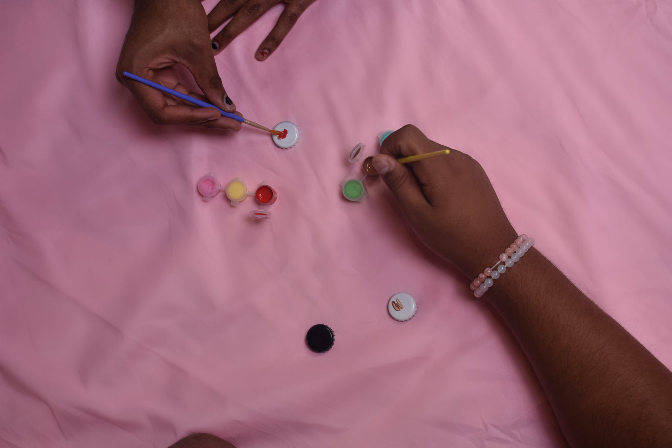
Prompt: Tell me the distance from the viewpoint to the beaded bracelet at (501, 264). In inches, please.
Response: 19 inches

